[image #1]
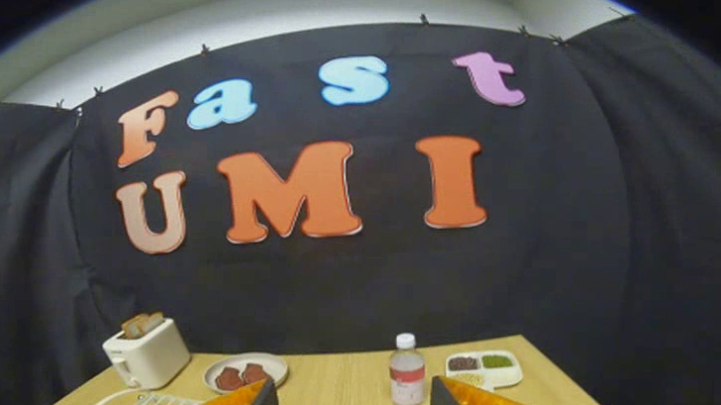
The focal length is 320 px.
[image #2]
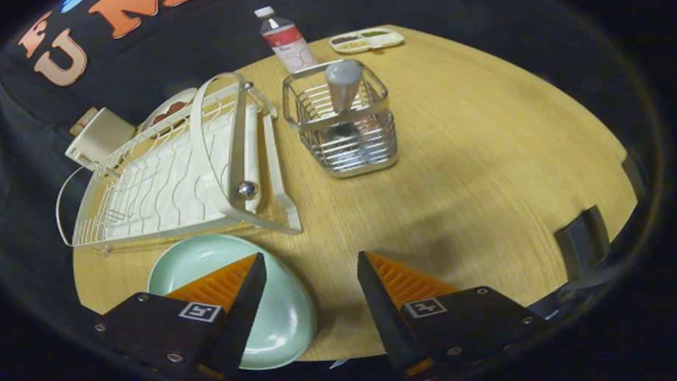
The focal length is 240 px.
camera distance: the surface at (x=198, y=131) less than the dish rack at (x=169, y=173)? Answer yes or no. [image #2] Yes.
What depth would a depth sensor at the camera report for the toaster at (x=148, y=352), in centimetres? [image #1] It's roughly 51.3 centimetres from the lens.
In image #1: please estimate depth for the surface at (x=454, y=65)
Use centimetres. Approximately 74.2 centimetres.
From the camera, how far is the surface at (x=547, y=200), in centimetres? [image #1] About 71.5 centimetres.
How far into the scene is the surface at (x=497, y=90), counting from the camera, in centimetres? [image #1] Somewhere near 74.2 centimetres.
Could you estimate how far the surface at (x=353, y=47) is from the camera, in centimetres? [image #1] The camera is 75.2 centimetres from the surface at (x=353, y=47).
